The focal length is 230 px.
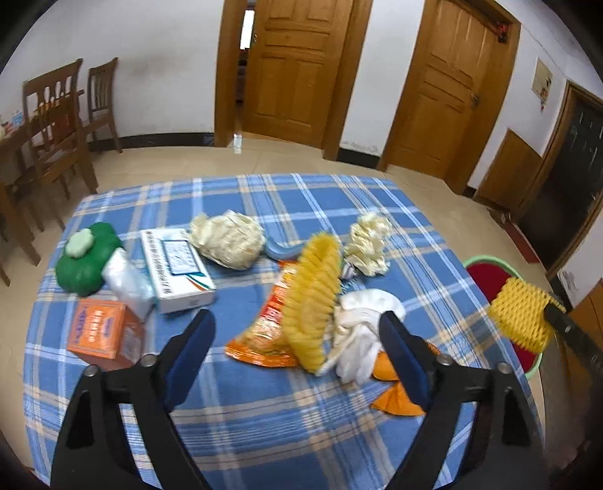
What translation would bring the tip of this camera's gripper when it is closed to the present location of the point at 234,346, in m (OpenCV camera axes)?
(-0.046, 0.036, 0.024)

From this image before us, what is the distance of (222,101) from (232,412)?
180.6 centimetres

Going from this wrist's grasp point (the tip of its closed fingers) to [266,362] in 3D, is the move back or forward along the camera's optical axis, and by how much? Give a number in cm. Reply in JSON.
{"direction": "forward", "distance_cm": 2.1}

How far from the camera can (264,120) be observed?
179.7cm

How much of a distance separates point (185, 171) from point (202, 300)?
1.477 m

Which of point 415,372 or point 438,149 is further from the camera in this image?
point 438,149

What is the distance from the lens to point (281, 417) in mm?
132

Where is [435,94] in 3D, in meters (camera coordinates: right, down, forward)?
(1.156, -1.307, 1.373)

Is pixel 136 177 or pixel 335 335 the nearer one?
pixel 335 335

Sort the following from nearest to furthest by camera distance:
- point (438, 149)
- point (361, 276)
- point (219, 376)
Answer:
1. point (219, 376)
2. point (361, 276)
3. point (438, 149)

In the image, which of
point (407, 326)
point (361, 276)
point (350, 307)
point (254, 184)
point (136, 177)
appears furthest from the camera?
point (136, 177)

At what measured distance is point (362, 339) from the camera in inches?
5.73

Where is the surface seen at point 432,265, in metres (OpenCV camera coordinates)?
(0.170, 0.021, 0.259)

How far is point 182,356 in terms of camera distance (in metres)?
0.068

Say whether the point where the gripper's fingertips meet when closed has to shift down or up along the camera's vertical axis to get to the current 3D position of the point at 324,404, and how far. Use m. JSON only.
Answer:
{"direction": "down", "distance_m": 0.078}

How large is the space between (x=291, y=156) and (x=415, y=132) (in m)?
1.123

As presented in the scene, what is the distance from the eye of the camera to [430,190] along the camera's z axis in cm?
171.2

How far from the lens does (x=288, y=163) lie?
1.582 m

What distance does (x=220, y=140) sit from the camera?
1.618 meters

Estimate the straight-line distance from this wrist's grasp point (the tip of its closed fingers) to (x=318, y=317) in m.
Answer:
0.013

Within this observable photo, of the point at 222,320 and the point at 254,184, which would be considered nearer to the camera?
the point at 222,320

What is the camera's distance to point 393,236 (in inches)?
11.19

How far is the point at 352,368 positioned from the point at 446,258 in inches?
8.97

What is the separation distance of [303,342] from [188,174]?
1.510 meters

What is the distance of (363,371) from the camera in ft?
0.439

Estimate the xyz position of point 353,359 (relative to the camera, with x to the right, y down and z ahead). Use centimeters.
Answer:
(3.5, 7.0, 13.4)

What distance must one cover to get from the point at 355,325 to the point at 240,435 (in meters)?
0.115
